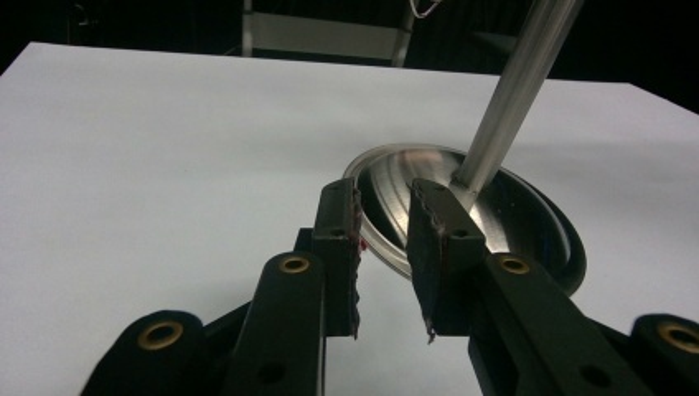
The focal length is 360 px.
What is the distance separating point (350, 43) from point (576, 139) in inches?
57.59

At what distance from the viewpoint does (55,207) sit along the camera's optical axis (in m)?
0.166

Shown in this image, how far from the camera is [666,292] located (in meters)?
0.196

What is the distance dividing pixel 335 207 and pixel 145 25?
186.9 centimetres

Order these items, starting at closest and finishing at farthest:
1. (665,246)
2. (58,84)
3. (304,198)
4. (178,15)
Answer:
(304,198)
(665,246)
(58,84)
(178,15)

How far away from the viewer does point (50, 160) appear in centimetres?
19.1

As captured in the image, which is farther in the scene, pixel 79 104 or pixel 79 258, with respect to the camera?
pixel 79 104

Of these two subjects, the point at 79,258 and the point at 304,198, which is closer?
the point at 79,258

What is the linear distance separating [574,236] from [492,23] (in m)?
2.164

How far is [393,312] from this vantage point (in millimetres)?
154

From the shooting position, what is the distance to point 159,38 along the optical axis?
1535 millimetres

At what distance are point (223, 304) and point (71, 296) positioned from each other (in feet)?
0.181

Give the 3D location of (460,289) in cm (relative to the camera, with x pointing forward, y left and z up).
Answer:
(7.7, -2.4, -2.0)

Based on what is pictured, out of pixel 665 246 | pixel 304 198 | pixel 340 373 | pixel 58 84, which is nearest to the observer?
pixel 340 373

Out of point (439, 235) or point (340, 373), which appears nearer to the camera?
point (439, 235)

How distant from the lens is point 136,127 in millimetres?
231

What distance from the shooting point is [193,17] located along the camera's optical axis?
53.70 inches

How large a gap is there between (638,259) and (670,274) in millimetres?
16

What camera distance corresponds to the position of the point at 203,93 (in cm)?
28.9

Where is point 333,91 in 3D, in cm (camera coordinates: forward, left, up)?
(34.1, 1.5, 10.2)

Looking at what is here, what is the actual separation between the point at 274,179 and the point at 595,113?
0.422m

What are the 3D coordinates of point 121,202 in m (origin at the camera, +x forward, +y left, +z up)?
(0.177, 0.114, -0.002)

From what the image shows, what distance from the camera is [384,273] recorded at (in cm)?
17.1
